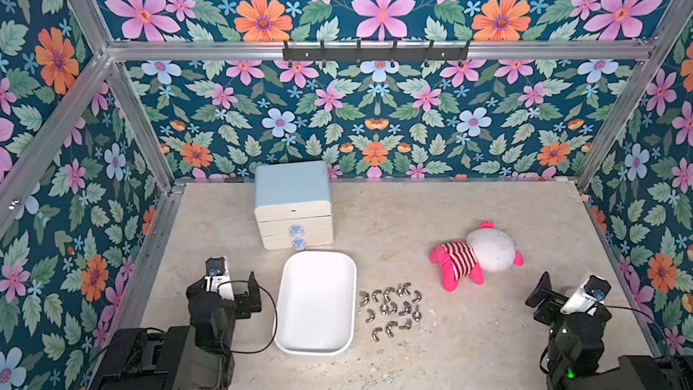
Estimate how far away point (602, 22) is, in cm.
91.5
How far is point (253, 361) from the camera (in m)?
0.917
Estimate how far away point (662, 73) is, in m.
0.958
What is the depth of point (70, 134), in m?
0.877
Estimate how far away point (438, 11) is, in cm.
89.8
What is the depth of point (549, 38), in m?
0.950
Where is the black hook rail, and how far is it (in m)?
(322, 53), 0.955 m
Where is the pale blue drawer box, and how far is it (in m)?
(293, 205), 0.991 m
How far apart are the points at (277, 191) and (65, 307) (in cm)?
48.0
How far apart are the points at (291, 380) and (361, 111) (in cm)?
65.2
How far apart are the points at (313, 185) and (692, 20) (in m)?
0.847
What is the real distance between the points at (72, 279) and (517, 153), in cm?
111.8
